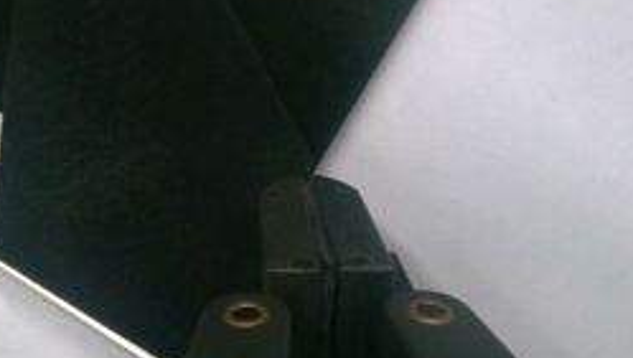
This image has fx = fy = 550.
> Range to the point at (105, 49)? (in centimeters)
12.4
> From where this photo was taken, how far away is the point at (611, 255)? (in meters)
0.115
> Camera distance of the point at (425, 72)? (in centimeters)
13.5
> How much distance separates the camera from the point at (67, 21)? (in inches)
5.1
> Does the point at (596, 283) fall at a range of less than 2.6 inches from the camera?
Nope
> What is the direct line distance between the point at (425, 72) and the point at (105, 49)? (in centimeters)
7.6
